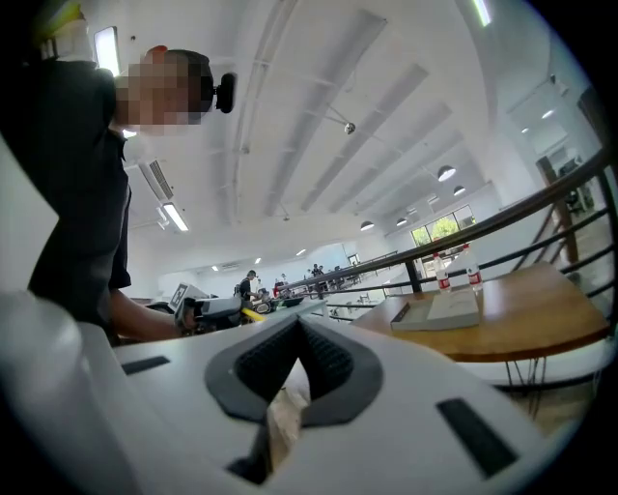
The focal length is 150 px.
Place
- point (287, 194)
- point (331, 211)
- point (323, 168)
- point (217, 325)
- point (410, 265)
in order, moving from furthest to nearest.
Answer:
point (331, 211) > point (287, 194) > point (323, 168) > point (410, 265) > point (217, 325)

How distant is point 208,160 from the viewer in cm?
224.8

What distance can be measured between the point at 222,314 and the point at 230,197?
387.1 centimetres

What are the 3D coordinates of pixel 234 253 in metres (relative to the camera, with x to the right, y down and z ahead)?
(-2.143, 0.211, 4.323)

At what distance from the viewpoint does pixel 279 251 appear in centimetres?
485.4

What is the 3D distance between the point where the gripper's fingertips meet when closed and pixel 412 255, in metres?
1.101

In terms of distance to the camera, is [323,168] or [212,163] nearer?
[212,163]

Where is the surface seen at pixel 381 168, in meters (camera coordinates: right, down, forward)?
(2.552, -2.528, 4.052)

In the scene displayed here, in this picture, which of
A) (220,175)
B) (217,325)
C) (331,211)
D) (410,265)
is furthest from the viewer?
(331,211)

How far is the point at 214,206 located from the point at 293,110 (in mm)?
2995

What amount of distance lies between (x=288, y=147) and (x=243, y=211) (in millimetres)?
2387

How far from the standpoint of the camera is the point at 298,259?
564.3 cm

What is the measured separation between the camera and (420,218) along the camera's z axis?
528.5 cm

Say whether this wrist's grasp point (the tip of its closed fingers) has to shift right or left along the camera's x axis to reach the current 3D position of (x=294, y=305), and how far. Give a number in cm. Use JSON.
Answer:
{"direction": "left", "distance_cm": 10.6}

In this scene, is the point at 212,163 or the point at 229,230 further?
the point at 229,230

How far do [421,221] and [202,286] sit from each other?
8.993 metres

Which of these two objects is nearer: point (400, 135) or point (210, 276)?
point (400, 135)

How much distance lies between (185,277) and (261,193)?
149.31 inches

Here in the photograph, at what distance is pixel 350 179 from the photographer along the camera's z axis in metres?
4.426

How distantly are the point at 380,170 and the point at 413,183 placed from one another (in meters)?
2.051

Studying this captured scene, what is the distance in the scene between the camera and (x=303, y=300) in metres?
2.031

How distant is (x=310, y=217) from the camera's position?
5.596 metres

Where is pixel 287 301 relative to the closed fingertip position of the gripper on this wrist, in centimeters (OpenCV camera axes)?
(-18.9, 63.2, 167.3)

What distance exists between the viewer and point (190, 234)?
3.871 m

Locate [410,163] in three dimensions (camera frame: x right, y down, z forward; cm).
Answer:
(358.7, -276.2, 381.6)

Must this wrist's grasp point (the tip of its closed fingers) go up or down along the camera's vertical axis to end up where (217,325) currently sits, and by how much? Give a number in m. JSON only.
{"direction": "down", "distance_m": 0.094}

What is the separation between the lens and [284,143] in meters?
2.647
